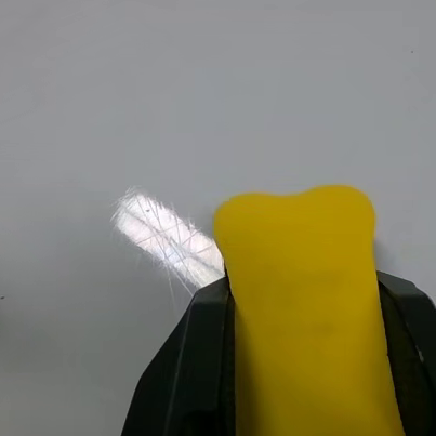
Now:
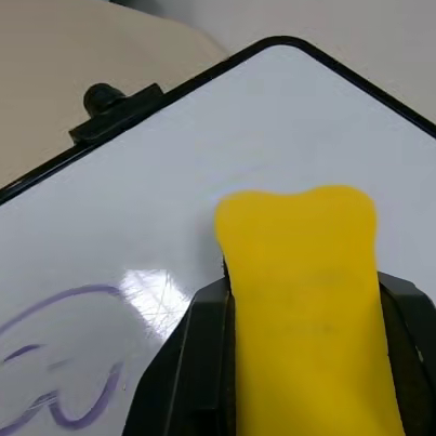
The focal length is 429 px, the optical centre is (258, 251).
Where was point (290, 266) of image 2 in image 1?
moved
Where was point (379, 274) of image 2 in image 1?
on the gripper
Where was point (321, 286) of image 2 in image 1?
moved
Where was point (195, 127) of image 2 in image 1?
out of view
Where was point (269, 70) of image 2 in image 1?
out of view
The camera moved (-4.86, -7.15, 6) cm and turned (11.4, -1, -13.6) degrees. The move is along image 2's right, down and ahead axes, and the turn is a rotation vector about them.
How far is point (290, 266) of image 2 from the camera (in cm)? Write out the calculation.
Match in image 1: it moved, so can't triangulate
Estimated depth ≈ 9.2 cm
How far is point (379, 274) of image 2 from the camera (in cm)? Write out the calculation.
Match in image 1: it moves with the camera, so can't triangulate
Estimated depth ≈ 10.2 cm
